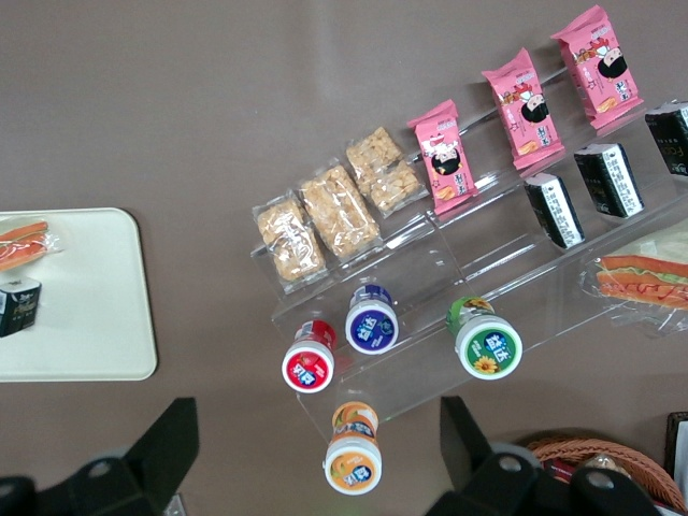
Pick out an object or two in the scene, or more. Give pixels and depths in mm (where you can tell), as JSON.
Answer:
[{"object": "blue-lidded bottle", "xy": [372, 324], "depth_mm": 428}, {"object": "green gum", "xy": [487, 343], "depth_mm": 359}, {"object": "clear acrylic stepped rack", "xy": [431, 321]}]

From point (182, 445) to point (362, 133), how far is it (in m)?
0.483

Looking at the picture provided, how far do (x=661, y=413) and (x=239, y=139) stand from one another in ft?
2.396

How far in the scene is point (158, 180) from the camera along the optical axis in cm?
57.7

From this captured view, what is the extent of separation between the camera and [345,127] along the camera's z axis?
549 millimetres

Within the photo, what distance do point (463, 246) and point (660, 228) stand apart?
22.4 cm

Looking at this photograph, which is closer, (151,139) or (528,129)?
(528,129)

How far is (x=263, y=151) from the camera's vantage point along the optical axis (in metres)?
0.561

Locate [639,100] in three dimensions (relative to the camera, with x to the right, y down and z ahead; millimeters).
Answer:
(336, -183, 475)

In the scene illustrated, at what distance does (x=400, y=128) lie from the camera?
1.790ft

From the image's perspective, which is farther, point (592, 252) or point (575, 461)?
point (575, 461)

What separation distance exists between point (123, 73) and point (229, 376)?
0.454 m

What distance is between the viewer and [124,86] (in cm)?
55.3

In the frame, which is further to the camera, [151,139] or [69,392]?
[69,392]

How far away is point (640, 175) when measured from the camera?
0.515 meters

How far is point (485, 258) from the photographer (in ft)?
1.885

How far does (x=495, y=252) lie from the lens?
1.878ft

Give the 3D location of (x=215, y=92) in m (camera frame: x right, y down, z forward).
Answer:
(-0.177, -0.221, 0.549)
